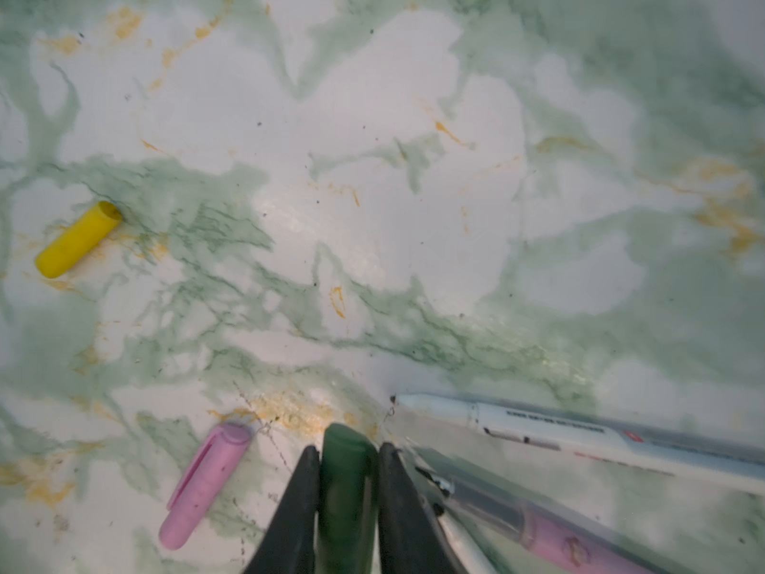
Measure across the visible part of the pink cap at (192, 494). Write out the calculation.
True size ≈ 5.9 cm
Endpoints: (161, 543), (238, 426)
Size in pixels = √((238 - 161)² + (543 - 426)²) = 140 px
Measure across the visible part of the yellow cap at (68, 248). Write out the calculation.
True size ≈ 4.4 cm
Endpoints: (41, 272), (115, 207)
Size in pixels = √((115 - 41)² + (272 - 207)²) = 98 px
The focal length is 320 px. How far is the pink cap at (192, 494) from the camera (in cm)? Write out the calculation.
Depth = focal length × true size / size in pixels = 320 × 5.9 / 140 = 13.5 cm
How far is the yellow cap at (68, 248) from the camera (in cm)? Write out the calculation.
Depth = focal length × true size / size in pixels = 320 × 4.4 / 98 = 14.4 cm
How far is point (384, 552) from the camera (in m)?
0.061
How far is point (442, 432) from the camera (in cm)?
12.5
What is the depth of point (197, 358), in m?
0.142
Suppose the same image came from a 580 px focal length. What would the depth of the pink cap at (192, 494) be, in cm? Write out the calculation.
Depth = focal length × true size / size in pixels = 580 × 5.9 / 140 = 24.4 cm
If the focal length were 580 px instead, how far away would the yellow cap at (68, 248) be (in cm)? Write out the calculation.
Depth = focal length × true size / size in pixels = 580 × 4.4 / 98 = 26.0 cm
